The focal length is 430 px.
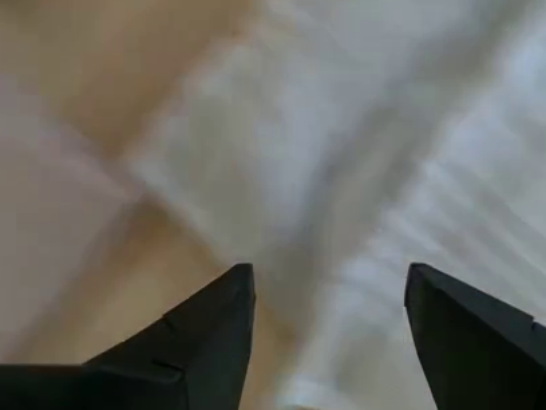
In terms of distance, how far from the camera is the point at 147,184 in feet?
0.407

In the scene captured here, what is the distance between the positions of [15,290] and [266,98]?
94 millimetres

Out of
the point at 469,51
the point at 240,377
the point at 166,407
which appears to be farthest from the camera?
the point at 469,51

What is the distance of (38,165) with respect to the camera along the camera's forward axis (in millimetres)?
122

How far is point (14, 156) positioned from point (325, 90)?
0.089 meters

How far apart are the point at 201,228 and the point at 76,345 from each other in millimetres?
54

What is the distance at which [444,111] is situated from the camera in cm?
12.1

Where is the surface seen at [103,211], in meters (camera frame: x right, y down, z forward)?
(-0.049, 0.002, 0.125)

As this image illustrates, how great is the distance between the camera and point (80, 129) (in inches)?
4.74

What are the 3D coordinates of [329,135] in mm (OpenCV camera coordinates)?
(16, -19, 122)

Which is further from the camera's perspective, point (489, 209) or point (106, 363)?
point (489, 209)

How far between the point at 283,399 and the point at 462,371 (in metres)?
0.077

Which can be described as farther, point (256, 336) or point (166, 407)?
point (256, 336)

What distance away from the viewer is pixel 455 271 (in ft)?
0.431

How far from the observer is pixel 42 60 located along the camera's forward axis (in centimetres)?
11.7

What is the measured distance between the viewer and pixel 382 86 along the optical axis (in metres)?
0.120

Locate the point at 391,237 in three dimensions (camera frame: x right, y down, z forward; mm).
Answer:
(35, 10, 128)

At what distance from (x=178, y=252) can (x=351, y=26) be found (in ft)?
0.262

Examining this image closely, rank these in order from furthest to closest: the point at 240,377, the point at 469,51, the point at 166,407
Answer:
the point at 469,51 → the point at 240,377 → the point at 166,407

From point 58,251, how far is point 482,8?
0.137 meters

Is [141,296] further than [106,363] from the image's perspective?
Yes

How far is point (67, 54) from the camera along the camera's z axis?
11.6 cm

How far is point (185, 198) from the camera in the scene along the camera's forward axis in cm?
12.5
